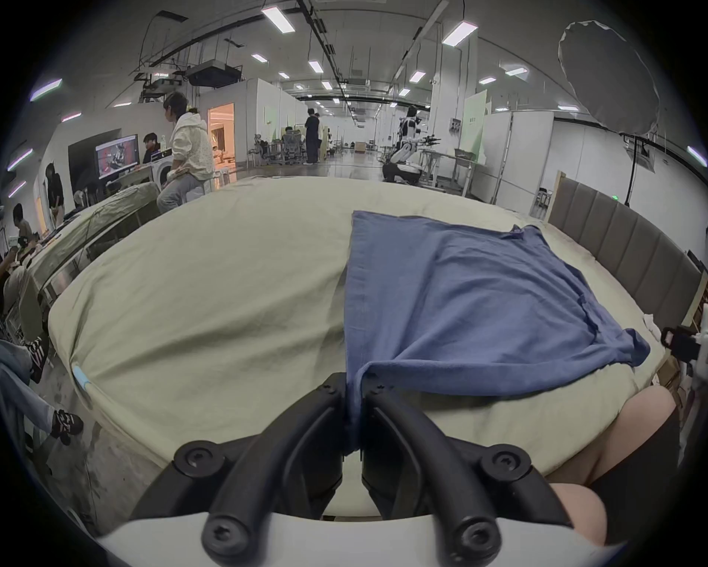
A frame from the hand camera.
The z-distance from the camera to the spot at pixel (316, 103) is 18.4 ft.
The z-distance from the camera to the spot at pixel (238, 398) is 0.5 ft.
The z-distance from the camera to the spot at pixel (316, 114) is 15.6 ft.
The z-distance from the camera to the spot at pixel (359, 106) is 18.7 ft.
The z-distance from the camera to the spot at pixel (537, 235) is 1.6 ft.
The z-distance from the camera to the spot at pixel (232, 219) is 1.5 ft.
